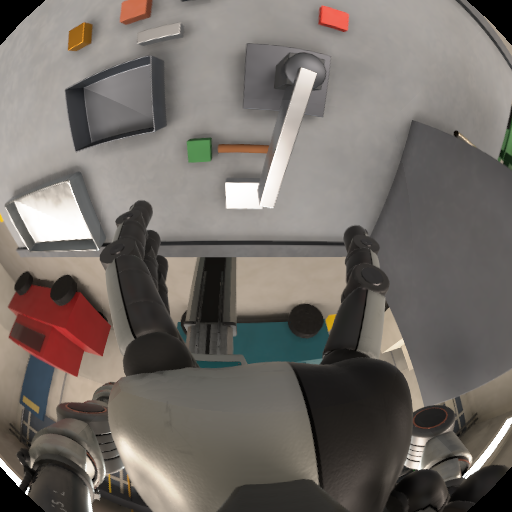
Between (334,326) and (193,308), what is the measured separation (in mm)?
826

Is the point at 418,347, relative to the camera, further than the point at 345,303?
Yes

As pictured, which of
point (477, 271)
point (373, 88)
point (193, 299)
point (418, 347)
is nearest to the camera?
point (477, 271)

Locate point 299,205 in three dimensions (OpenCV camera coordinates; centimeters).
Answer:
(11.5, -13.4, 51.0)

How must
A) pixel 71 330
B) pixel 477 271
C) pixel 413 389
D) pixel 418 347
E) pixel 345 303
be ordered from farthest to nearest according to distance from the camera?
pixel 413 389, pixel 71 330, pixel 418 347, pixel 477 271, pixel 345 303

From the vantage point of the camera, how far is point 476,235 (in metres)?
0.207

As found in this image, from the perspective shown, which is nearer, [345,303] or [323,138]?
[345,303]

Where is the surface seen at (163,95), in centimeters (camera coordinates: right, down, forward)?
(-18.8, -32.6, 28.2)

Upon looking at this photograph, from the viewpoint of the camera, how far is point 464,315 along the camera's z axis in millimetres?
227

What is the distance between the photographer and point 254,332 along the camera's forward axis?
7.453 feet

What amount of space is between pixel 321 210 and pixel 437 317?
1.353 ft

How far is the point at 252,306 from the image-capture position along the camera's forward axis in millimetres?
2421

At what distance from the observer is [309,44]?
22.7 cm

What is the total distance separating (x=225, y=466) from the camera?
0.017 m

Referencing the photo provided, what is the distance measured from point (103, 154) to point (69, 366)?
3.088 metres

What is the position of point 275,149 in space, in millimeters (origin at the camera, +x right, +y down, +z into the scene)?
(27, -147, 248)

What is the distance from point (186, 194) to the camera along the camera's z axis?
0.466 m

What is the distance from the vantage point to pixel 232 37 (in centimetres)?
21.6

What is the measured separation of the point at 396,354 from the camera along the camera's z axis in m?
2.896

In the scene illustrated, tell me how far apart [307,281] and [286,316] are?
0.786 m

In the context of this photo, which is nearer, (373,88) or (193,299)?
(373,88)

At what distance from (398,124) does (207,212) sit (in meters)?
0.563

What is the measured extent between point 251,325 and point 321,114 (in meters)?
2.327
